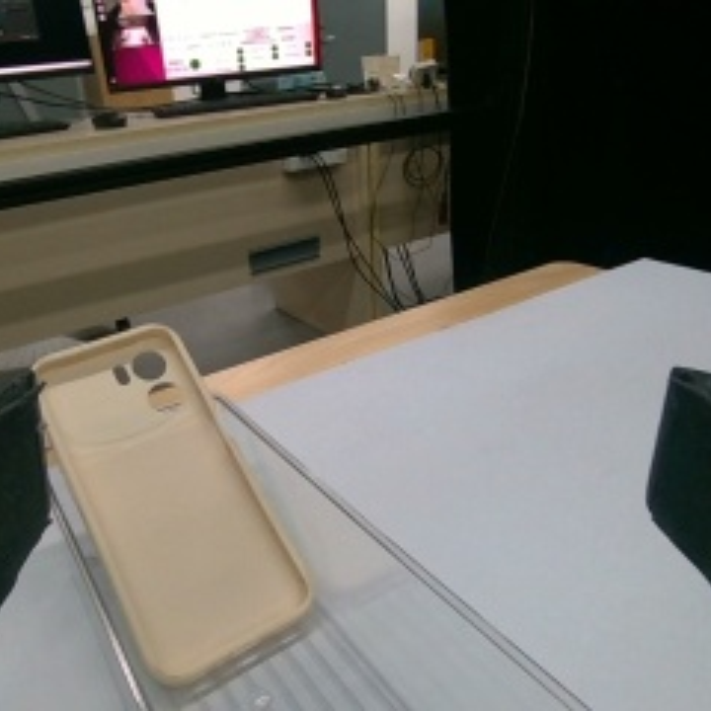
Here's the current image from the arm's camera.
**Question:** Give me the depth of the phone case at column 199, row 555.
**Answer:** Around 0.294 m.

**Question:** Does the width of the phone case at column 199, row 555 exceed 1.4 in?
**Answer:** Yes.

